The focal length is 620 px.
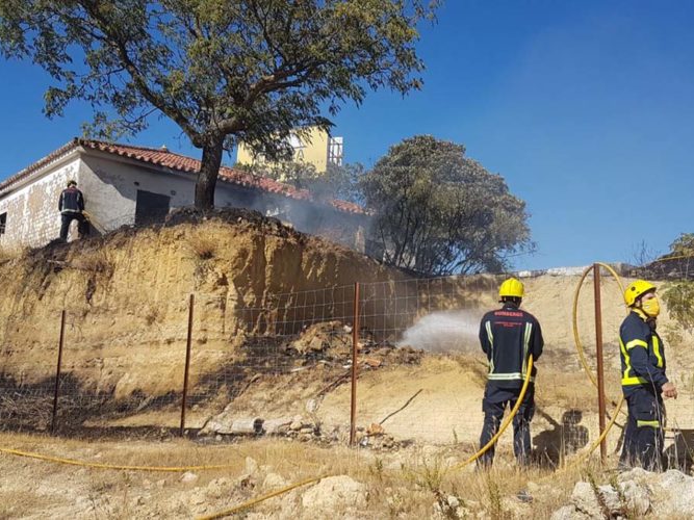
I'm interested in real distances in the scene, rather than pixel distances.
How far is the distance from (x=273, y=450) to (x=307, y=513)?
2082mm

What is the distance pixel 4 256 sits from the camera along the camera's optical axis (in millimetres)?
18310

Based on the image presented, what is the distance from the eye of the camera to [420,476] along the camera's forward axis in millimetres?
5124

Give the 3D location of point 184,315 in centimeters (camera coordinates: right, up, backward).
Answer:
(-328, -112, -1243)

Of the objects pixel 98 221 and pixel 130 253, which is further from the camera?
pixel 98 221

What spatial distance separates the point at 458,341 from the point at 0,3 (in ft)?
40.4

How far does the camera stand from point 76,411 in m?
11.7

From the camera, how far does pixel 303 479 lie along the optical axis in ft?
17.9

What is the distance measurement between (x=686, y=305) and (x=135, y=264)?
11393 millimetres

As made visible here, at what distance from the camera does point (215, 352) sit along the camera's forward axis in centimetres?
1161

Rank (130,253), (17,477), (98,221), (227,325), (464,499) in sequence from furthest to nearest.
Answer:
(98,221)
(130,253)
(227,325)
(17,477)
(464,499)

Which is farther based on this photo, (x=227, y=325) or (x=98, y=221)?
(x=98, y=221)

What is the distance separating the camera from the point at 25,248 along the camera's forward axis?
705 inches

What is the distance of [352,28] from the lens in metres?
12.9

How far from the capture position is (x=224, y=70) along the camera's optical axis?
43.8ft

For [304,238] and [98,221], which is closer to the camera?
[304,238]

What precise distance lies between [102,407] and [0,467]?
4.44m

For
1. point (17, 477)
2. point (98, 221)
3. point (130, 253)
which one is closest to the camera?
point (17, 477)

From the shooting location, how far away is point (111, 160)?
2080 cm

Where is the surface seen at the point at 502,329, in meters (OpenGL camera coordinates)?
(1.52, -0.68, -6.06)

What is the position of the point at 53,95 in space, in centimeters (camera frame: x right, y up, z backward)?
(-693, 389, -1449)

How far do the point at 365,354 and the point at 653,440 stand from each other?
241 inches

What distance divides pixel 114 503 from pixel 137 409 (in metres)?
5.80
